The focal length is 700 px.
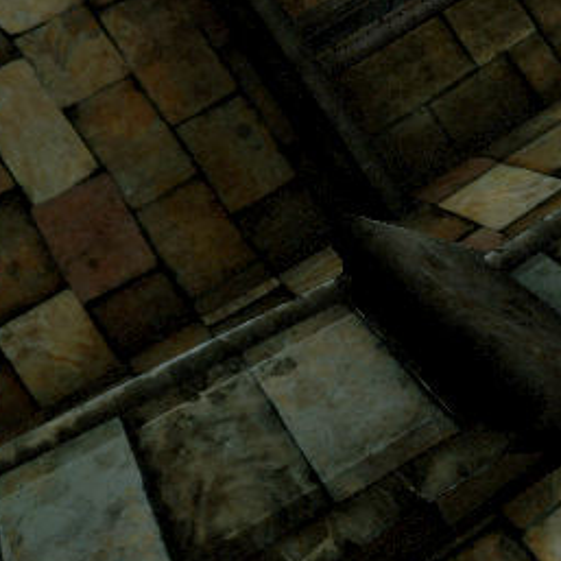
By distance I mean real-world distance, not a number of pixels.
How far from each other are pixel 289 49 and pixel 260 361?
2263mm

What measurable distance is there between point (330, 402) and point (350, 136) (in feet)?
7.15

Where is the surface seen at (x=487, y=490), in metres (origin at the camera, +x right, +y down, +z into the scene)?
(0.61, 0.62, 1.96)

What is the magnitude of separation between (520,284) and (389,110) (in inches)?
78.7

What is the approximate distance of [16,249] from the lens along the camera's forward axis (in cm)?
373

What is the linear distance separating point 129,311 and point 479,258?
6.45 ft

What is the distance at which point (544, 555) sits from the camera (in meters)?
1.93

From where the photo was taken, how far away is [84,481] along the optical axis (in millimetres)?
1998

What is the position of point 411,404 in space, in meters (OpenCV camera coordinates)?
(0.36, 0.34, 1.85)

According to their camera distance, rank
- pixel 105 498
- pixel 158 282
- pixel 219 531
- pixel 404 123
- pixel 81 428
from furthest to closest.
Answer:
pixel 404 123
pixel 158 282
pixel 81 428
pixel 105 498
pixel 219 531

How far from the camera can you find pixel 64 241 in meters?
3.75

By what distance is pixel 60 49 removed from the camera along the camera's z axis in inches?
155

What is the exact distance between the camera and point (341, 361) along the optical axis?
2057 millimetres

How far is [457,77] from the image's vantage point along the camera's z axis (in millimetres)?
4067

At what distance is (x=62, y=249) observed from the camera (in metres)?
3.75

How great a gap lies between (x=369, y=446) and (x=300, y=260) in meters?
2.12

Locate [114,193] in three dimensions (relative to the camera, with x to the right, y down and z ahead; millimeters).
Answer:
(-837, -440, 3822)

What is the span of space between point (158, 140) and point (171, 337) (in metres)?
1.06

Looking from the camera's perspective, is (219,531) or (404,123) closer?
(219,531)

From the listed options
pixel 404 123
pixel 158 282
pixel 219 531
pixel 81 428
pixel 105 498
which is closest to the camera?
pixel 219 531

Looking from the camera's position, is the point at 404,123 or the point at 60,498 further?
the point at 404,123

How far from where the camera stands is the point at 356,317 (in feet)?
7.17
